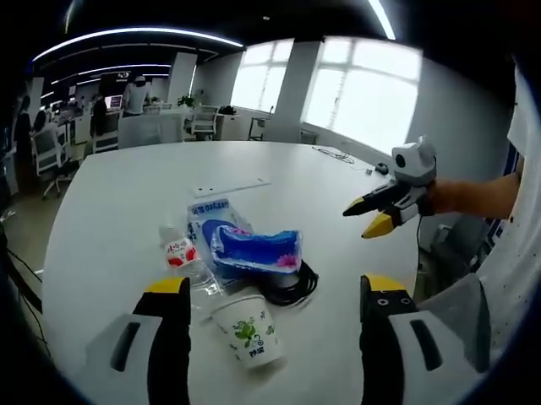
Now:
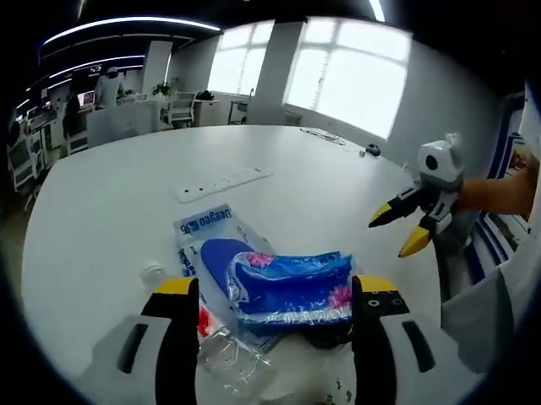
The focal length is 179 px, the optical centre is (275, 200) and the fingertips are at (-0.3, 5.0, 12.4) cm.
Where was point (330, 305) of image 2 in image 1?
[277, 264]
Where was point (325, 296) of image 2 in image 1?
[275, 258]
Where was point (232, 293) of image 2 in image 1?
[214, 244]
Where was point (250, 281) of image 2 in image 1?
[227, 240]
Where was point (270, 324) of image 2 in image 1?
[234, 266]
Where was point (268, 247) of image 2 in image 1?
[250, 229]
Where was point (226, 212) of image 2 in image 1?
[225, 204]
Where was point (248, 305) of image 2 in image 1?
[222, 253]
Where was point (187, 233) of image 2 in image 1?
[195, 213]
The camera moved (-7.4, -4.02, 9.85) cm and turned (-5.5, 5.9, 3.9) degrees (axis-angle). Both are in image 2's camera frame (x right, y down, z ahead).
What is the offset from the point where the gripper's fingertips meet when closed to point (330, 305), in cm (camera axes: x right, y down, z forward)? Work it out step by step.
Match in image 1: (277, 264)
Lens distortion: too large to triangulate
Depth ≈ 15.6 cm
Right of the camera ≈ 5.7 cm
Down from the camera ≈ 11.0 cm
Offset = (right, down, depth) − fingertips = (5.7, 11.0, 15.6) − (-0.3, 5.0, 12.4) = (6.0, 6.0, 3.2) cm
Would closing now pinch that exact spot? no
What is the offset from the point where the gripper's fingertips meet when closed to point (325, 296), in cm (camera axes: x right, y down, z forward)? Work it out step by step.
Match in image 1: (275, 258)
Lens distortion: too large to triangulate
Depth ≈ 16.6 cm
Right of the camera ≈ 5.3 cm
Down from the camera ≈ 10.3 cm
Offset = (right, down, depth) − fingertips = (5.3, 10.3, 16.6) − (-0.3, 5.0, 12.4) = (5.6, 5.3, 4.2) cm
Would closing now pinch that exact spot? no
